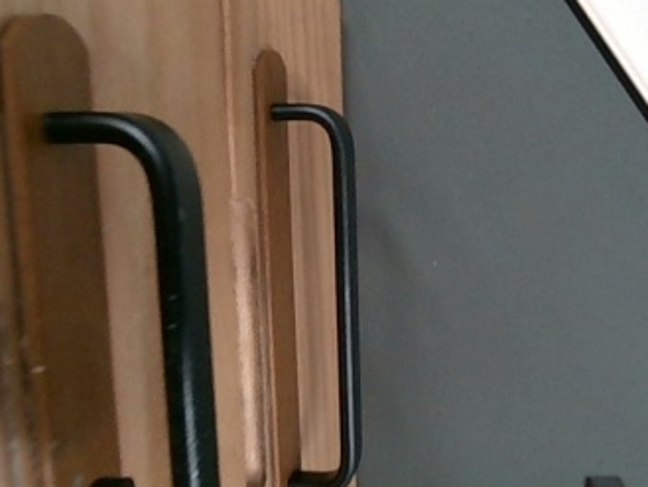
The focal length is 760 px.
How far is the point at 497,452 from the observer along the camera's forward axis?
1.476ft

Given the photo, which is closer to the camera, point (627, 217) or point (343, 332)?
point (343, 332)

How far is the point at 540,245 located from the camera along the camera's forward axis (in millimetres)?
421

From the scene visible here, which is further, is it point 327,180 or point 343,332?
point 327,180

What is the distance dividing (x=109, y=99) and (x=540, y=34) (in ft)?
0.909

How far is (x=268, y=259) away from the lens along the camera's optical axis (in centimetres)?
30.8

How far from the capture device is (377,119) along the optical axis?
43.5 centimetres

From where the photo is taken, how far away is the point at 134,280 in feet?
0.683

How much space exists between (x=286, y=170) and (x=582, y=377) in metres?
0.223

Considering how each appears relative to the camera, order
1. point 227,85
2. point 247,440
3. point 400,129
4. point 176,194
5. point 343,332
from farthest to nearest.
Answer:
point 400,129, point 343,332, point 247,440, point 227,85, point 176,194

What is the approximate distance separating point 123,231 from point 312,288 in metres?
0.166

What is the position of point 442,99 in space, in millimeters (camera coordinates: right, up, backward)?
(67, 81, -423)

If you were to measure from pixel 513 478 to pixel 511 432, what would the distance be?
29mm

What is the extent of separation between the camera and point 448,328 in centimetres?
44.5

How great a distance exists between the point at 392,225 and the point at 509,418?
5.28 inches

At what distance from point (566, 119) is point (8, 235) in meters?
0.319

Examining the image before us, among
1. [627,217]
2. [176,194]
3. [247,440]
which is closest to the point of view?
[176,194]

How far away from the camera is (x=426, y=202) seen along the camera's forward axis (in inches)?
17.16

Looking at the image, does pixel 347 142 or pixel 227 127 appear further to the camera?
pixel 347 142

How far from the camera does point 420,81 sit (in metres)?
0.424

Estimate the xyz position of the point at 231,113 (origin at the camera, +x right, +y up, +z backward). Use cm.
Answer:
(-3.2, 4.6, -27.5)

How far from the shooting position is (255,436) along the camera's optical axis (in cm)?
30.4

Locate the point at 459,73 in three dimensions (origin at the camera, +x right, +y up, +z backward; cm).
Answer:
(7.6, 9.5, -41.7)
